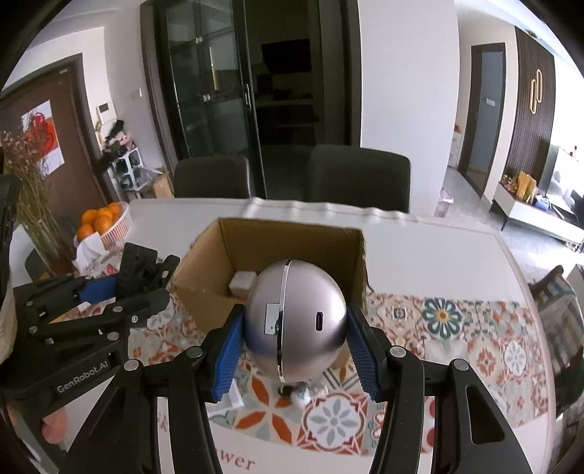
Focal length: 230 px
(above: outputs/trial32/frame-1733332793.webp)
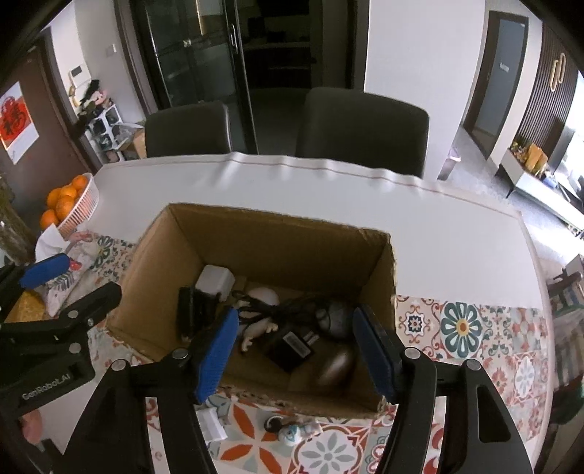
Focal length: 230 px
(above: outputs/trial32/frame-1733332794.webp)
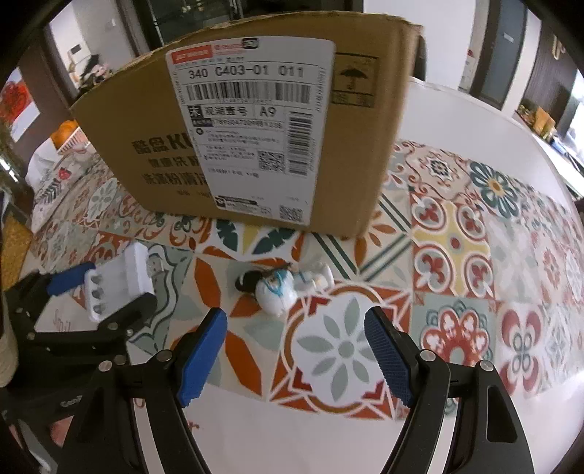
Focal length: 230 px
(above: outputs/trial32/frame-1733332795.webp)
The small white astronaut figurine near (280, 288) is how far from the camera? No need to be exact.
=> Approx. 138 mm
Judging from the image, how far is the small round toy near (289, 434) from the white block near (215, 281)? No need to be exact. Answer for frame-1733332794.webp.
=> Approx. 218 mm
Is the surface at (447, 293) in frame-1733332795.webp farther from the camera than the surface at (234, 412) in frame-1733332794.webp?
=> Nope
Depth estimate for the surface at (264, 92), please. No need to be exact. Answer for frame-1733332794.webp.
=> Approx. 2651 mm
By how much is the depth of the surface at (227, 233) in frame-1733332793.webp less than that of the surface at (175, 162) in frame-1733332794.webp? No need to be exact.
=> 164 mm
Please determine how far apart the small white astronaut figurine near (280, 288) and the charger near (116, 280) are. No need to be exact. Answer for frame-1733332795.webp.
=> Approx. 137 mm
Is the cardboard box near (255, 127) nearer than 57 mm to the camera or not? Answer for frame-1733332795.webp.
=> Nope
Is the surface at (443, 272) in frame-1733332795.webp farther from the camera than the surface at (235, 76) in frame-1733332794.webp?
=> Nope
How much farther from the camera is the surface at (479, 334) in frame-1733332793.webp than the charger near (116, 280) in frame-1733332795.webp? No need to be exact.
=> 161 mm
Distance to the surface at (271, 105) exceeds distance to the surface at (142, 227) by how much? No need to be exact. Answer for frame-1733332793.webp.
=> Approx. 1884 mm
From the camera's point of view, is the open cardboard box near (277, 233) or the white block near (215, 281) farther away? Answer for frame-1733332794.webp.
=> The white block
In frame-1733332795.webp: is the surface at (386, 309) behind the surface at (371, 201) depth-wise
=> Yep
